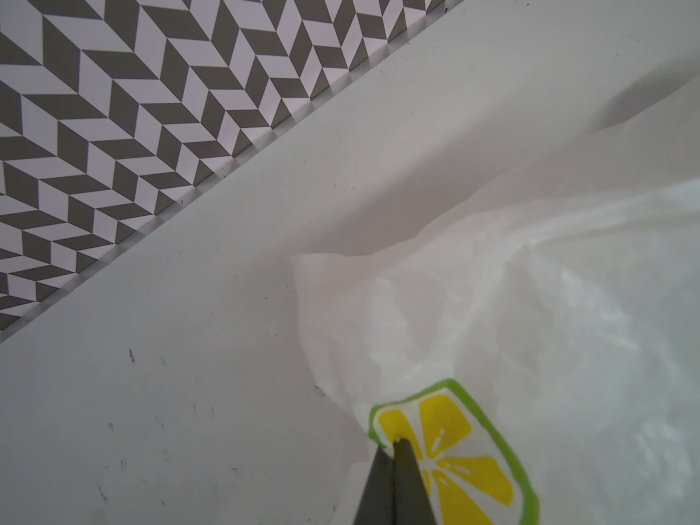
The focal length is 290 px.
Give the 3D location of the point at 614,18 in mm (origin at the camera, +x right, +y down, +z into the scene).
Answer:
(222, -192, 238)

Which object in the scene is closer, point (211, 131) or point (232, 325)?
point (232, 325)

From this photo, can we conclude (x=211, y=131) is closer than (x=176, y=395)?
No

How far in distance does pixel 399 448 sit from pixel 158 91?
0.309 metres

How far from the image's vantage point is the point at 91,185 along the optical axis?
28.6 centimetres

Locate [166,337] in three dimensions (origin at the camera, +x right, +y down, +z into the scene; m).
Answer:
(-0.152, 0.060, 0.258)

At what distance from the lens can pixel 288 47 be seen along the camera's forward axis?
285mm

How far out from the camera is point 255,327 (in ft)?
0.771

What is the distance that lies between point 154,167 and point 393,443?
32.2cm

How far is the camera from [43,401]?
0.275 m

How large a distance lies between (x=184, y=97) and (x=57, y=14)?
77 millimetres

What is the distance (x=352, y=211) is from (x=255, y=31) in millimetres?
166

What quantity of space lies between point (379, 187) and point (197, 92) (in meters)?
0.179

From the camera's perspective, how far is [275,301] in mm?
238

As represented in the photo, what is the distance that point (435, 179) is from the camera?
0.770 ft

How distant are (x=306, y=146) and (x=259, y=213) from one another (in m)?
0.076

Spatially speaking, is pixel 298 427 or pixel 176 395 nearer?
pixel 298 427

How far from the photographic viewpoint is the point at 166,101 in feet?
0.888

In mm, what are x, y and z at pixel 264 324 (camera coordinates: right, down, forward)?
(-65, 46, 233)

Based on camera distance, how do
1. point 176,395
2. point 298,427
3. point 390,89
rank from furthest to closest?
point 390,89 → point 176,395 → point 298,427

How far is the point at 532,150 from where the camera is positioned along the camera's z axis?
21.7 centimetres

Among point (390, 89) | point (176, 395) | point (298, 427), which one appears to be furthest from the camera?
point (390, 89)

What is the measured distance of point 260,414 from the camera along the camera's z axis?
0.680ft
